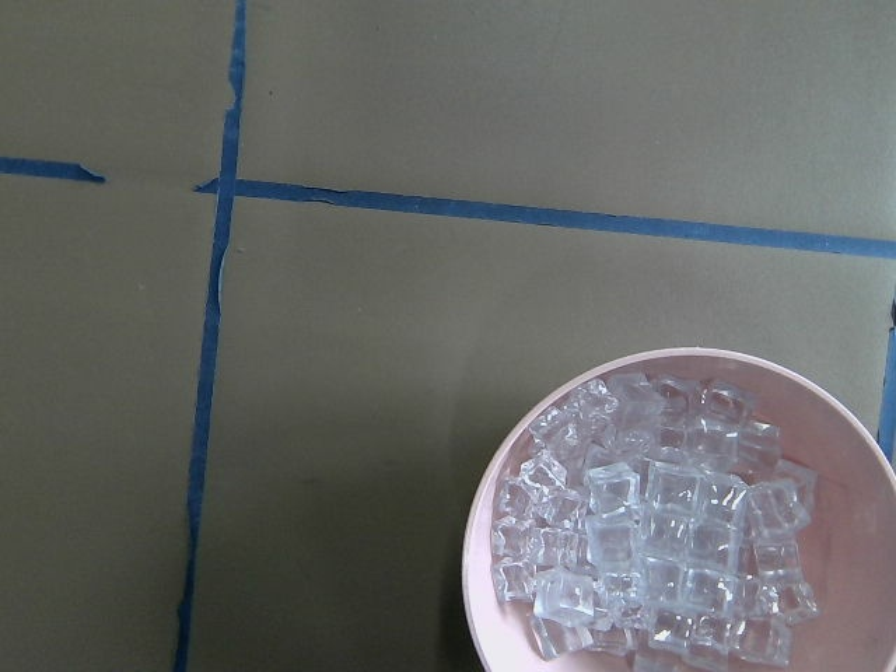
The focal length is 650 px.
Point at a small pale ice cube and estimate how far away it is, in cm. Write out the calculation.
Position in the image: (564, 594)
Endpoints: (535, 597), (592, 597)
Size in pixels = 592 - 535 = 57 px
True size ≈ 2.9 cm
Depth = focal length × true size / size in pixels = 650 × 2.9 / 57 = 33.1 cm
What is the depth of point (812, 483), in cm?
33.6
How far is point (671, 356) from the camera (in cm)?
28.9
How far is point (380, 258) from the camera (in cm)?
38.7
